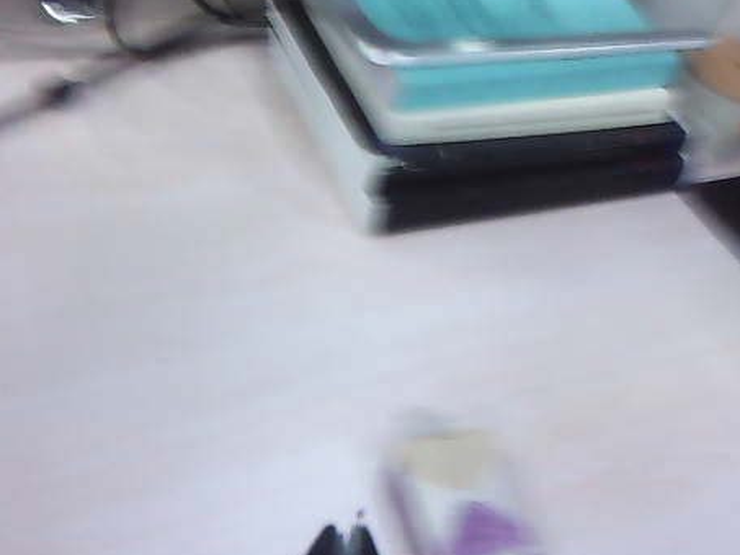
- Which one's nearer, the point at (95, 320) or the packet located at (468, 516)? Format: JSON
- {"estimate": "packet located at (468, 516)"}
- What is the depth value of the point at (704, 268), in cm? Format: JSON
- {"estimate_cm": 53.6}
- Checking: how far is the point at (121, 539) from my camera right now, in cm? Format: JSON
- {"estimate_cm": 34.2}
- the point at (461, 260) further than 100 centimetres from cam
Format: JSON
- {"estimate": false}
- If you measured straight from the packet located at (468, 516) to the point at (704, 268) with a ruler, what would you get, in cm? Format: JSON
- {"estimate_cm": 29.9}
